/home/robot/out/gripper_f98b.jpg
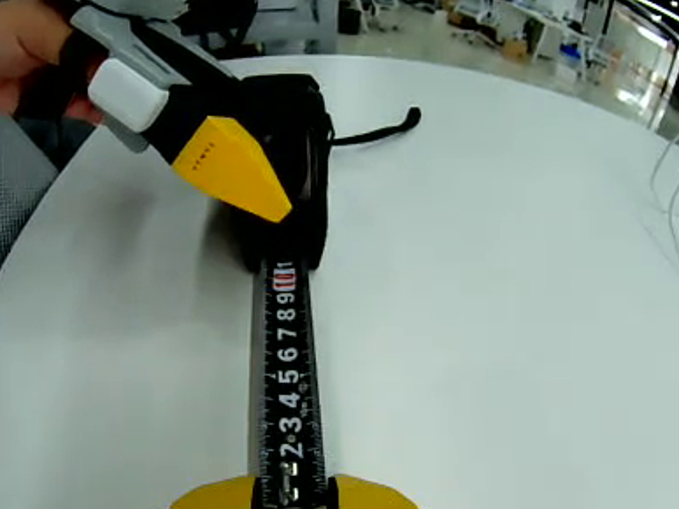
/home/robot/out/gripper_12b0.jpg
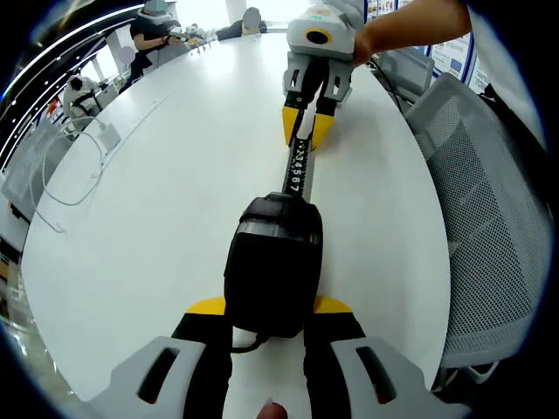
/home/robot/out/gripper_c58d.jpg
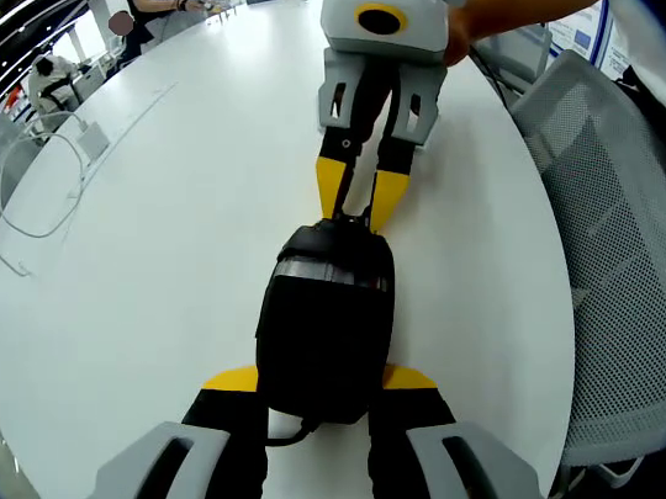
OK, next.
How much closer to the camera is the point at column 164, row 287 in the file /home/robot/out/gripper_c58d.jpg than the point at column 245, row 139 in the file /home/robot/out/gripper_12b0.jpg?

7.2 centimeters

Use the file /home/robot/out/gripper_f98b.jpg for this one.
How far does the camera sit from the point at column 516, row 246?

22.2 centimeters

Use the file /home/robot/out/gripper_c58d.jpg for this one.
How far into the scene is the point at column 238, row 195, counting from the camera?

21.0 centimeters

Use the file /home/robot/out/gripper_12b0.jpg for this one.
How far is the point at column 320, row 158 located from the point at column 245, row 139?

10.7 centimeters

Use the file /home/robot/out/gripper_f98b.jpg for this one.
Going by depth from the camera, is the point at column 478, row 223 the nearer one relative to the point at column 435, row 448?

no

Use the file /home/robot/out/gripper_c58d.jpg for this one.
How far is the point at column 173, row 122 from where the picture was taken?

28.5 centimeters

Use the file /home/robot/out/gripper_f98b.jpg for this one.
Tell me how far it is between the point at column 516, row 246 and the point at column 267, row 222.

15.7 centimeters

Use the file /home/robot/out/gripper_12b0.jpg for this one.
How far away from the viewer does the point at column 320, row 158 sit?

21.6 centimeters

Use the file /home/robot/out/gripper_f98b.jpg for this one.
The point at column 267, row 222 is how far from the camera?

17.6 centimeters

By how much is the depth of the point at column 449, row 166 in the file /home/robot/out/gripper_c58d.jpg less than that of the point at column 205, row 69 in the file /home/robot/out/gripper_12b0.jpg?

25.1 centimeters

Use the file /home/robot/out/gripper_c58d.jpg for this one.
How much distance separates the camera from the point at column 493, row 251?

17.6 centimeters

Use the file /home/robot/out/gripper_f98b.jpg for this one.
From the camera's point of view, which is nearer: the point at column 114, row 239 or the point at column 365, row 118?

the point at column 114, row 239

